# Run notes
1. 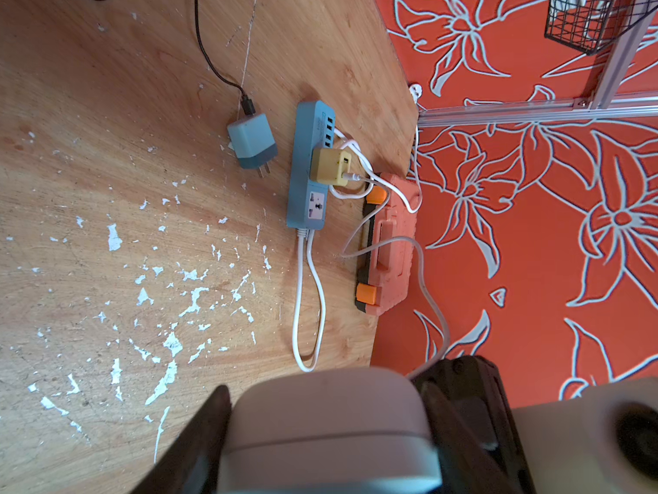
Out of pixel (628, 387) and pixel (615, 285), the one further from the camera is pixel (615, 285).
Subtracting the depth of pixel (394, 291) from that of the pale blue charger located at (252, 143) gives -35.2 cm.
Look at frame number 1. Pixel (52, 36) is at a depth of 17.8 cm.
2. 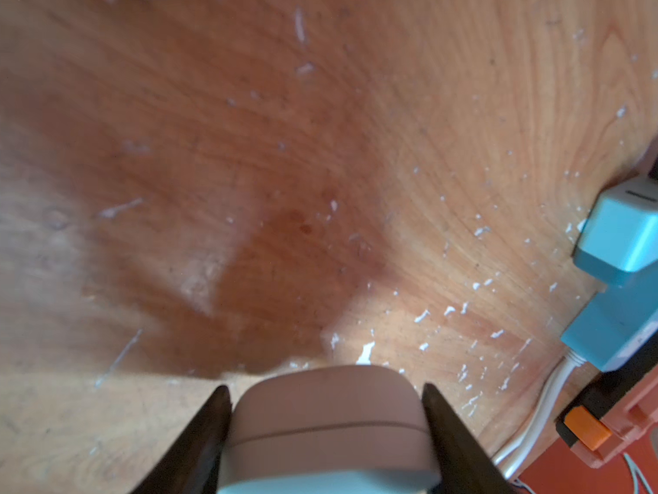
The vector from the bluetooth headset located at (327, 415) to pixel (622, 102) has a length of 16.3 cm.
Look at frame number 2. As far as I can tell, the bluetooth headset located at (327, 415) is 7.1 cm from the camera.
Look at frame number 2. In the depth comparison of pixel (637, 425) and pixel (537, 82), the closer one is pixel (537, 82).
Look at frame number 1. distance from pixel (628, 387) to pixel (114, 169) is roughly 31.6 cm
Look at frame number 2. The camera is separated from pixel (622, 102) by 12.1 cm.
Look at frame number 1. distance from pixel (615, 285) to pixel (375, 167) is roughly 54.5 cm
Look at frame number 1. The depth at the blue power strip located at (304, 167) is 37.9 cm.
